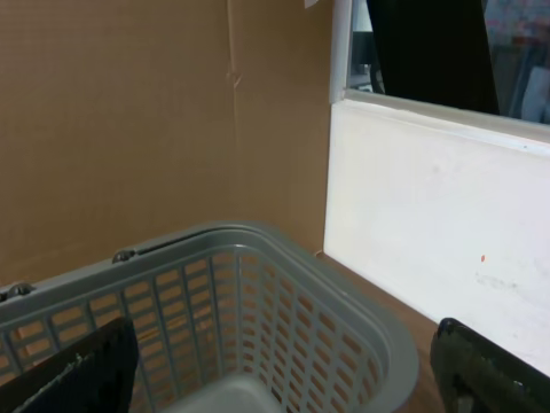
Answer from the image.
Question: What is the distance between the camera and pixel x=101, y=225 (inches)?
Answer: 21.1

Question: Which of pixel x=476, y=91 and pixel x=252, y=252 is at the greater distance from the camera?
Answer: pixel x=476, y=91

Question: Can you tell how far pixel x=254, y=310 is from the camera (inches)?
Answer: 19.2

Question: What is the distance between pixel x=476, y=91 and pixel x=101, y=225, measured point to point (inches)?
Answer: 23.3

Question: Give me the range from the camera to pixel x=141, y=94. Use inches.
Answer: 20.0

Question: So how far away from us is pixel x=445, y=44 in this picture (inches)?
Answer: 22.6

